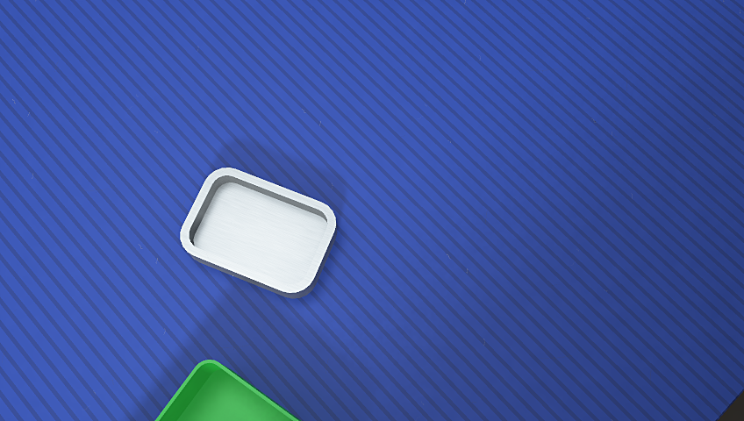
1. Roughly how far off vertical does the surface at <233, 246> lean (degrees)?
90 deg.
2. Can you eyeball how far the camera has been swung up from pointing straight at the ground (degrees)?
18 deg.
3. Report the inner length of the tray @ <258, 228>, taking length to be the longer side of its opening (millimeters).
128 mm.
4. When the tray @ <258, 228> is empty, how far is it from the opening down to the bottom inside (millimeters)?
21 mm.
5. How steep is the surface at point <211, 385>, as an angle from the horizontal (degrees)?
0 deg.
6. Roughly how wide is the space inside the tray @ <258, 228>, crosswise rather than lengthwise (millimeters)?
82 mm.
